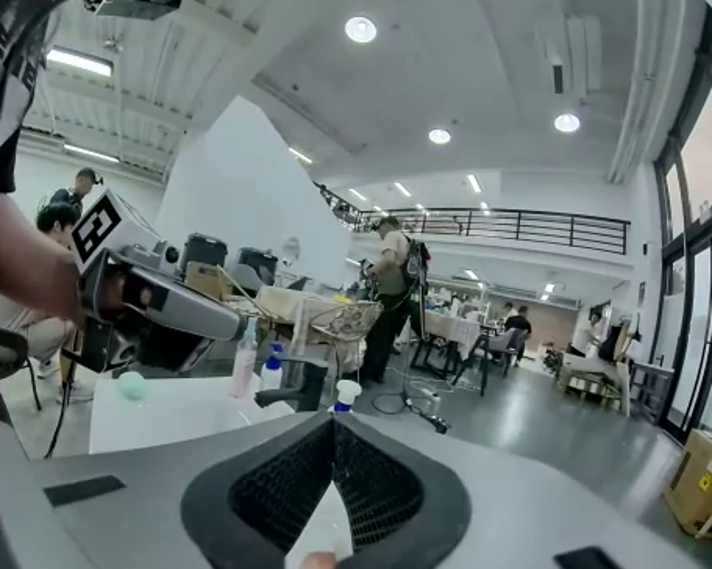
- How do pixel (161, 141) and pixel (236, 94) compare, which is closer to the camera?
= pixel (236, 94)
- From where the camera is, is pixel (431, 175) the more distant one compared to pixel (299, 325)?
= yep
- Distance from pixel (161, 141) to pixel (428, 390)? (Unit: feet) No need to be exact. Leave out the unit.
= 18
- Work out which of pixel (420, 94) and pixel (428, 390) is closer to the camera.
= pixel (428, 390)
